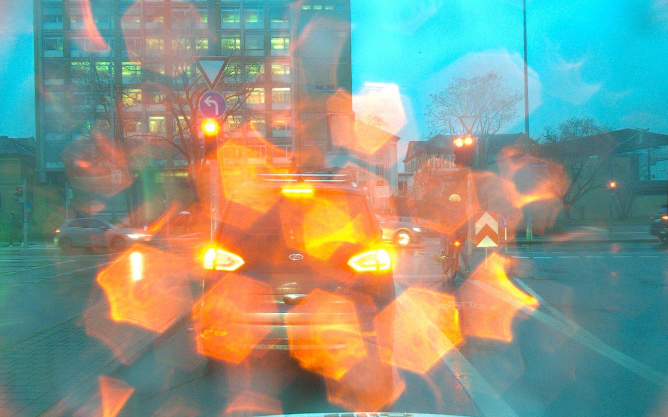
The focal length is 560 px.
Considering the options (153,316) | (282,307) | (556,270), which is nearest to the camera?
(282,307)

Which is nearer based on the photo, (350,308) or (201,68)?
(350,308)

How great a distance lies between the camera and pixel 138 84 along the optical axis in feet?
39.6

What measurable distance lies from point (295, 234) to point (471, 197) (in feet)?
27.9

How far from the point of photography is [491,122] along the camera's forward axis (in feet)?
50.6

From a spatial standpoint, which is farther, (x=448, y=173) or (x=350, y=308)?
(x=448, y=173)

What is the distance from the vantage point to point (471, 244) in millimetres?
12482

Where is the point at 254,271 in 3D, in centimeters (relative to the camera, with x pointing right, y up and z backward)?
(-71, -52, -465)

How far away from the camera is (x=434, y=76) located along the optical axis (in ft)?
50.8

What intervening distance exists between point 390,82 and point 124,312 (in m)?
10.3

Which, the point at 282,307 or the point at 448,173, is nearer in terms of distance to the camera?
the point at 282,307

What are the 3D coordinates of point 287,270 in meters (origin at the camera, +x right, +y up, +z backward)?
(-0.44, -0.52, -4.73)

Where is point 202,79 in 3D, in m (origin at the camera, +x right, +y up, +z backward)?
(-3.03, 2.65, -12.44)

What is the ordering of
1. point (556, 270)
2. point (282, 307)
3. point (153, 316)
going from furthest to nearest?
point (556, 270), point (153, 316), point (282, 307)

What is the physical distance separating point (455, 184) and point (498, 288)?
2939 mm

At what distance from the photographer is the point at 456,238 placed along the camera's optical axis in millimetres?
12456

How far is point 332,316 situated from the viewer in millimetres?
4661

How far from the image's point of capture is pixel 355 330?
4674 millimetres

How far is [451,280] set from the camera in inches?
493

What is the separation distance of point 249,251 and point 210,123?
8.44 meters

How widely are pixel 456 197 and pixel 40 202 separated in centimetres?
6397

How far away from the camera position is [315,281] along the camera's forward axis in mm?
4664

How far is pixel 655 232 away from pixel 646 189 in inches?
1255
